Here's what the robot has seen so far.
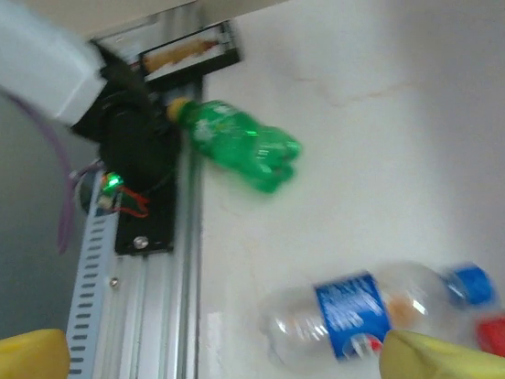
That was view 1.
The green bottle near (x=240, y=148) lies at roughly 34.4 cm from the camera.
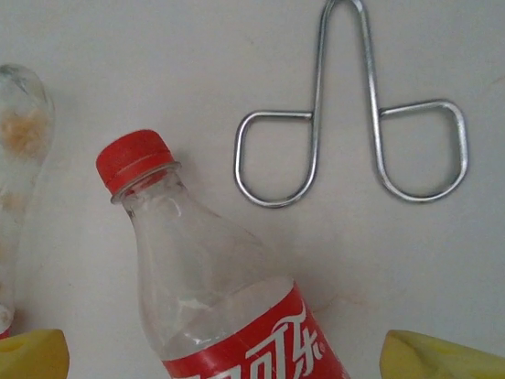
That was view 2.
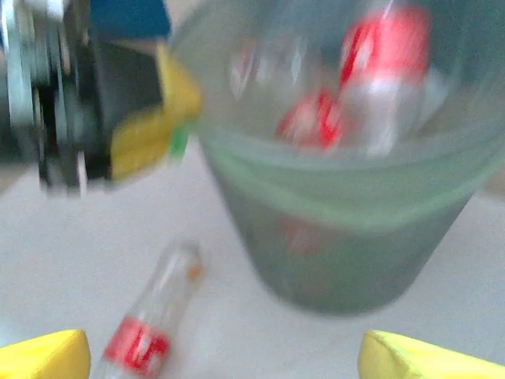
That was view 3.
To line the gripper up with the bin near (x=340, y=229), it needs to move 7.4 cm right.
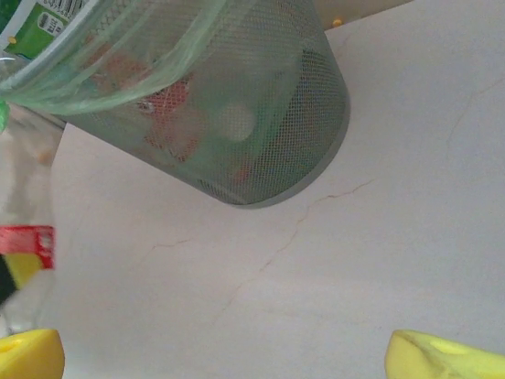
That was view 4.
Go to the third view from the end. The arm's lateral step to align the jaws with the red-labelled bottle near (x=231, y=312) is 0.2 cm right.
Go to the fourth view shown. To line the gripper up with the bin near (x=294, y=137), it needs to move 6.3 cm right.
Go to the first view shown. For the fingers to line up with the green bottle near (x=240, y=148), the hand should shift 1.6 cm right.
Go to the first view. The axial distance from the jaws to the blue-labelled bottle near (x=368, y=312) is 12.0 cm.
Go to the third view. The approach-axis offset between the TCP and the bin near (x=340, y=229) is 13.4 cm.
